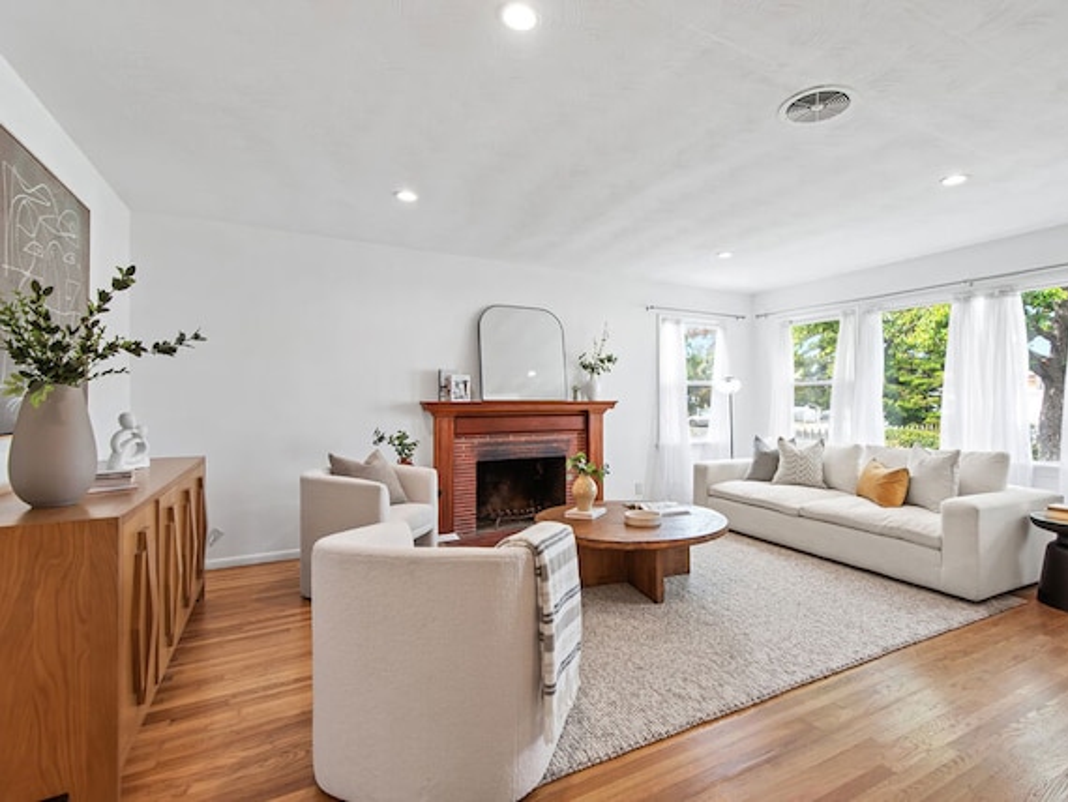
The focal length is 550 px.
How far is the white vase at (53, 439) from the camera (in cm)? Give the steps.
Edges: (52, 387), (52, 508)
Physical size ≈ 37.2 cm
Size in pixels = 508 − 387 = 121 px
Depth = focal length × physical size ÷ size in pixels = 550 × 37.2 ÷ 121 = 169.1 cm
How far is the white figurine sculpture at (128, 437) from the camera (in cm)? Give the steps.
Edges: (128, 411), (128, 469)
Physical size ≈ 26.7 cm
Size in pixels = 469 − 411 = 58 px
Depth = focal length × physical size ÷ size in pixels = 550 × 26.7 ÷ 58 = 253.2 cm
